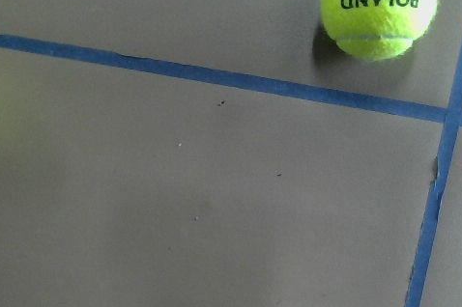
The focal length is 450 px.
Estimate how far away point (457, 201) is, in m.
0.311
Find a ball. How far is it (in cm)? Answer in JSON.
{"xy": [375, 25], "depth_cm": 25.4}
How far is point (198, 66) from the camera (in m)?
0.318
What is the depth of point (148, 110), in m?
0.323
